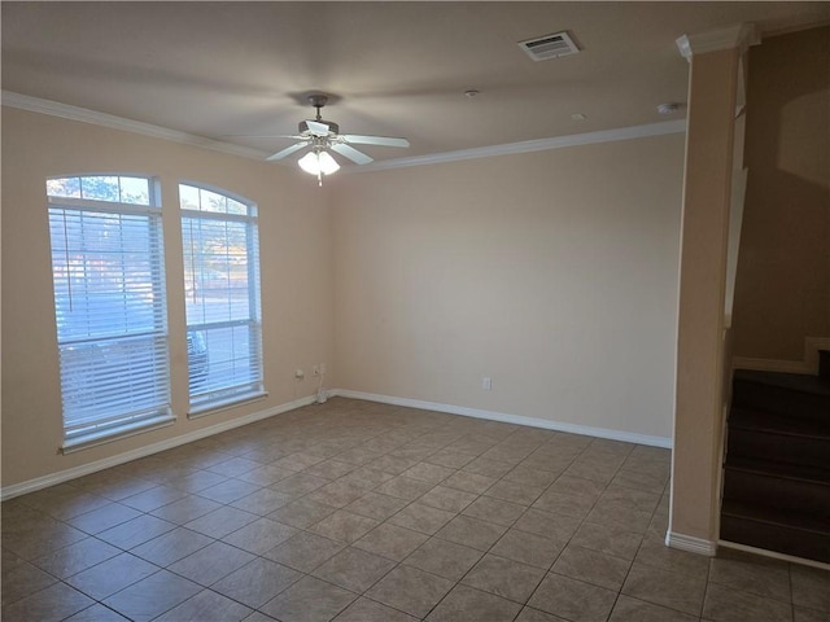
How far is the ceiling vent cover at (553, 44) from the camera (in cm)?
270.3
